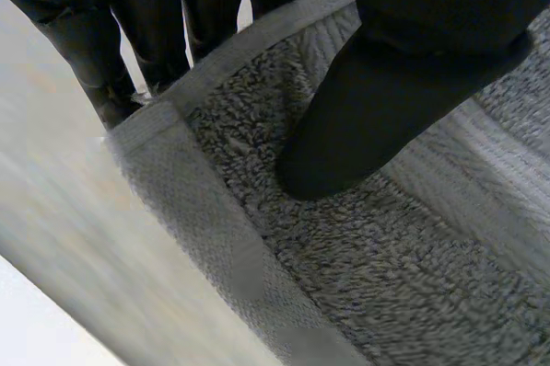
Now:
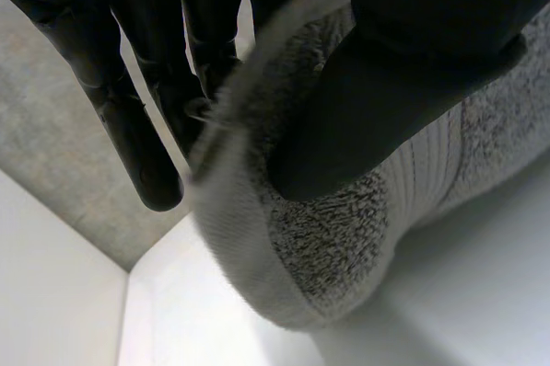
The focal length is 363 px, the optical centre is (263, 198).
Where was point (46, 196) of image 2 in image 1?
[136, 353]
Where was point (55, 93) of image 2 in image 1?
[148, 234]
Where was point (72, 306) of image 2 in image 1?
out of view
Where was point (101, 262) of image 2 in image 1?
out of view
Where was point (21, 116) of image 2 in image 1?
[112, 263]
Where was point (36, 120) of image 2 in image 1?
[127, 266]
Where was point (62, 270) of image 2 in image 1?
out of view
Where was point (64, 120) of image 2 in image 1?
[157, 264]
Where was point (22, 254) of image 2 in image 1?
out of view
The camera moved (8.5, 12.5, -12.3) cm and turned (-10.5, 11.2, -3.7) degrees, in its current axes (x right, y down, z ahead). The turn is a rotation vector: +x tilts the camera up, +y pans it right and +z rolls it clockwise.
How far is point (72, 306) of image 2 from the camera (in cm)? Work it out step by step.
In image 1: out of view, so can't triangulate
Depth ≈ 50.6 cm
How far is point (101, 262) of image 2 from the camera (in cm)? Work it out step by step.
In image 1: out of view, so can't triangulate
Depth ≈ 66.7 cm
